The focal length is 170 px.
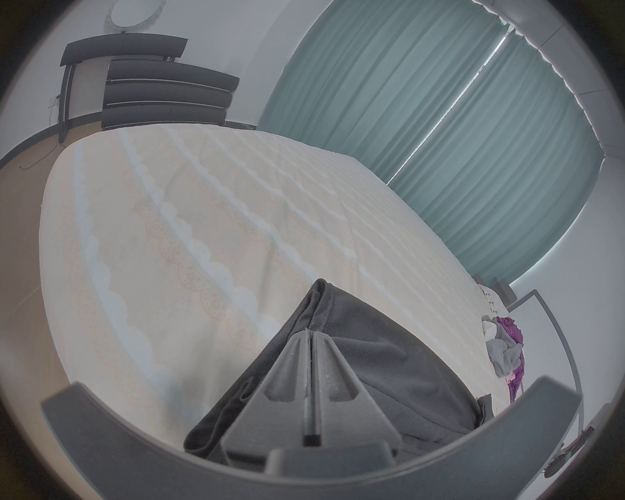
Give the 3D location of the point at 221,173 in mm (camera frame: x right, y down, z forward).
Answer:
(-127, -107, 208)

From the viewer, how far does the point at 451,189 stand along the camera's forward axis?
1.096 m

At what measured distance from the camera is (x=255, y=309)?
0.401 ft

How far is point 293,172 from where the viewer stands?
332 millimetres

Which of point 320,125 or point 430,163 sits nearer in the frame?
point 430,163

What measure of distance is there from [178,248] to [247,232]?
0.068 metres

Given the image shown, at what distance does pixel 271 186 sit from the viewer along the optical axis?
0.251m

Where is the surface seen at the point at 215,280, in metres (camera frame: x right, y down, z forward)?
(-0.074, 0.023, 0.119)

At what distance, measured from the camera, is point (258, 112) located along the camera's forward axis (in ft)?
5.409

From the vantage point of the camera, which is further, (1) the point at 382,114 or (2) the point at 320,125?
(2) the point at 320,125

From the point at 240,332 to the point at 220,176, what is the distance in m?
0.200

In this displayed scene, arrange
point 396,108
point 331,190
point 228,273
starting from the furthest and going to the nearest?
point 396,108, point 331,190, point 228,273

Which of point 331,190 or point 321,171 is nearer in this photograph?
point 331,190

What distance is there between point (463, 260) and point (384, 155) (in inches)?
48.19

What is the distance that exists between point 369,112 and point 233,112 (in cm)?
142.5

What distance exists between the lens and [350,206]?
364 millimetres

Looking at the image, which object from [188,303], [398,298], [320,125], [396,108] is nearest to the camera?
[188,303]

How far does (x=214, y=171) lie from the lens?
0.203 metres

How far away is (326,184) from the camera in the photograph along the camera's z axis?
15.15 inches

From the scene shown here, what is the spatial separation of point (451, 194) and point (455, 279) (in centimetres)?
96.3

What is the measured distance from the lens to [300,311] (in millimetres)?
141

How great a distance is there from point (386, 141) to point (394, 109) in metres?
0.309

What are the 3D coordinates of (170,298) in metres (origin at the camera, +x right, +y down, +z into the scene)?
(-0.096, 0.033, 0.092)
